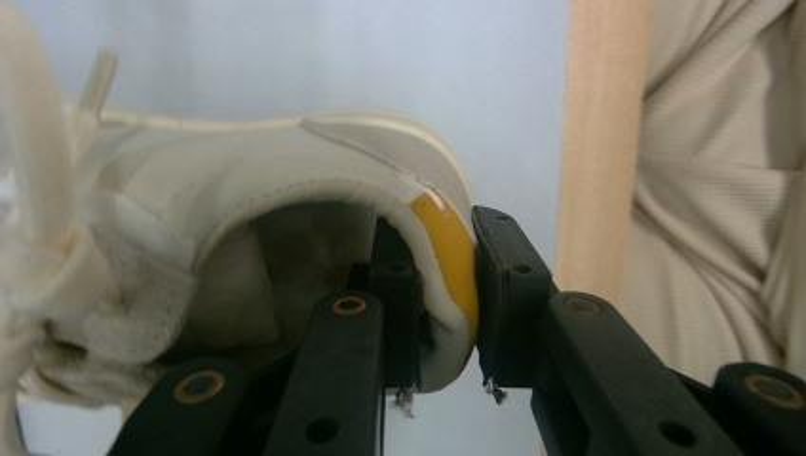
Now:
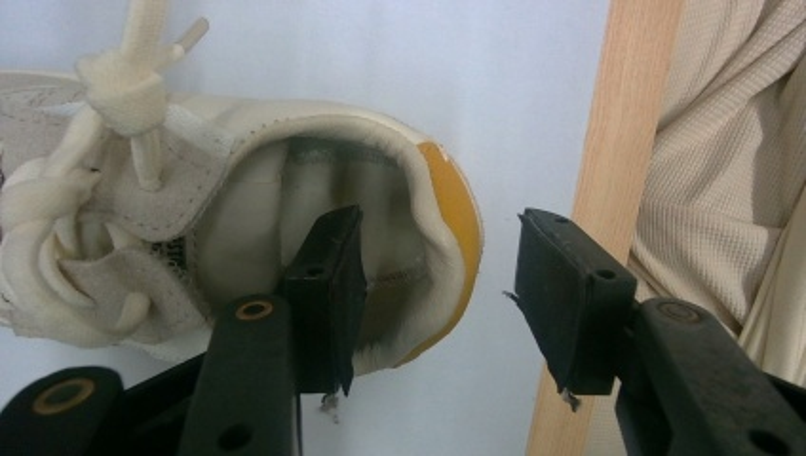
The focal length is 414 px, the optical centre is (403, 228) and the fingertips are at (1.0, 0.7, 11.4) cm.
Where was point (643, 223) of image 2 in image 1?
[651, 179]
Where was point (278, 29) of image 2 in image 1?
[265, 40]
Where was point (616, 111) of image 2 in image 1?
[599, 69]
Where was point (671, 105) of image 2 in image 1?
[671, 55]
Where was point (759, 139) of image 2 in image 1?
[766, 80]
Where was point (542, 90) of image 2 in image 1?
[515, 60]
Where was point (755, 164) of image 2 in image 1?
[765, 107]
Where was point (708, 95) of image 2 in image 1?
[707, 41]
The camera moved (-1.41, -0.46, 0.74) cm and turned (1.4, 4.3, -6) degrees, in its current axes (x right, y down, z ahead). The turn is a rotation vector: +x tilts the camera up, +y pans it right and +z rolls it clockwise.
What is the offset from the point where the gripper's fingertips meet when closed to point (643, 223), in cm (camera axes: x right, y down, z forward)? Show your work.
Same point in image 1: (651, 179)
Lens distortion: small
Corrected for the turn = (651, 179) rotated by (-1.4, -4.3, 6) degrees = (613, 214)
Disparity in x = 613 - 643 = -30 px
Pixels from centre = 613 - 403 = 210 px
Depth = (focal length · move right - pixels from centre · move ahead) / disparity = (414 · (-1.41) - 210 · 0.74) / (-30) = (-583.74 - 155.4) / (-30) = -739.14 / (-30) = 24.6 cm
Right of the camera = (x - centre x) · depth / focal length = (643 - 403) · 24.6 / 414 = 14.3 cm
Down from the camera = (y - centre y) · depth / focal length = (223 - 228) · 24.6 / 414 = -0.3 cm
From the fingertips = (right, down, depth) - fingertips = (14.3, -0.3, 24.6) - (1.0, 0.7, 11.4) = (13.3, -1.0, 13.2) cm
Between the fingers? no
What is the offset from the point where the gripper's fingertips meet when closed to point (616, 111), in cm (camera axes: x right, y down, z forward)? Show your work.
Same point in image 1: (599, 69)
Lens distortion: small
Corrected for the turn = (599, 69) rotated by (-1.4, -4.3, 6) degrees = (575, 104)
Disparity in x = 575 - 616 = -41 px
Pixels from centre = 575 - 403 = 172 px
Depth = (focal length · move right - pixels from centre · move ahead) / disparity = (414 · (-1.41) - 172 · 0.74) / (-41) = (-583.74 - 127.28) / (-41) = -711.02 / (-41) = 17.3 cm
Right of the camera = (x - centre x) · depth / focal length = (616 - 403) · 17.3 / 414 = 8.9 cm
Down from the camera = (y - centre y) · depth / focal length = (111 - 228) · 17.3 / 414 = -4.9 cm
From the fingertips = (right, down, depth) - fingertips = (8.9, -4.9, 17.3) - (1.0, 0.7, 11.4) = (7.9, -5.6, 5.9) cm
Between the fingers? no
